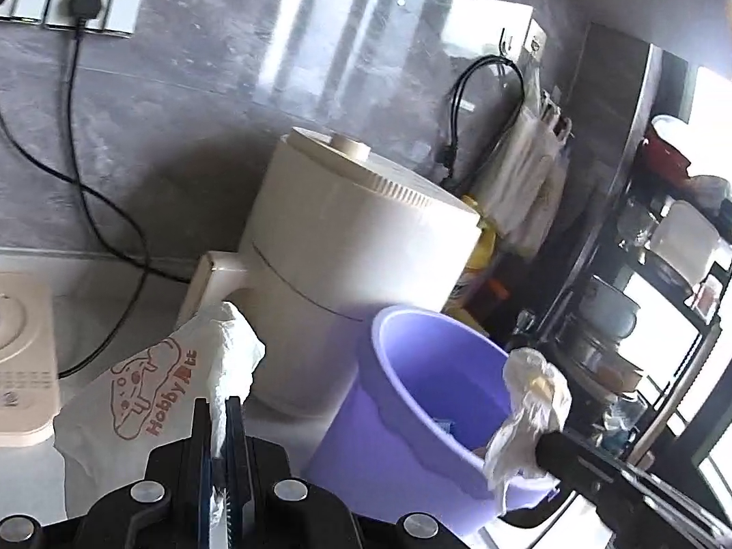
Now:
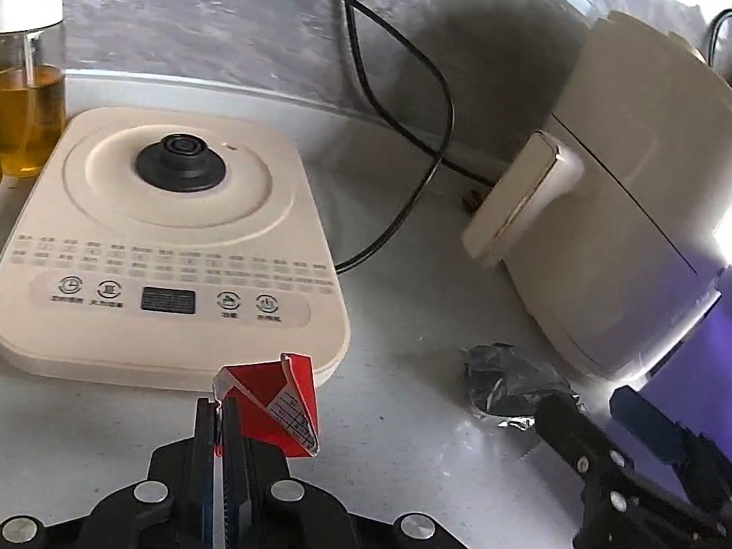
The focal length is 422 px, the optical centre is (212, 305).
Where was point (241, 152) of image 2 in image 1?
[10, 299]
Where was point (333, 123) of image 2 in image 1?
[79, 264]
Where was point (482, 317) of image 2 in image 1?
hidden
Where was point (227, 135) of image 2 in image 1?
[3, 287]
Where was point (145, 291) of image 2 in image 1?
out of view
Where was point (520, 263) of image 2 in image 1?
hidden
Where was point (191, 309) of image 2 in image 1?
out of view
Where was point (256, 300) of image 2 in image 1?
[4, 396]
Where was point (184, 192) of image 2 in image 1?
out of view
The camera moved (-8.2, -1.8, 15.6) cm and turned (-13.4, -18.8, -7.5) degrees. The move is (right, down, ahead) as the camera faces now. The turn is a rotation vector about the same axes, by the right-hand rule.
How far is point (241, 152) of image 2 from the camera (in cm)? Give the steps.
In image 1: (10, 299)
Lens distortion: too large to triangulate
Depth: about 27.4 cm
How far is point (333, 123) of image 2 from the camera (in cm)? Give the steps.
In image 1: (79, 264)
Lens distortion: too large to triangulate
Depth: about 31.1 cm
